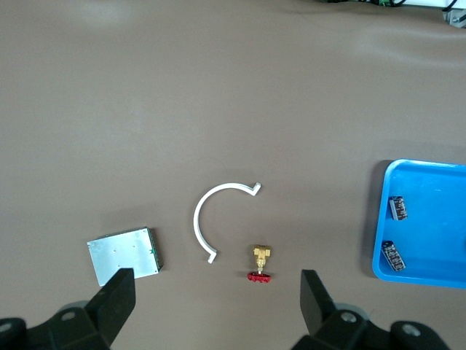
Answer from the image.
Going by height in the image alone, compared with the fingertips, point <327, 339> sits lower.
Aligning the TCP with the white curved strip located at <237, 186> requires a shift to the right.
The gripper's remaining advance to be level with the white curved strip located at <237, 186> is 0.433 m.
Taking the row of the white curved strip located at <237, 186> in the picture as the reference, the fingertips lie below it.
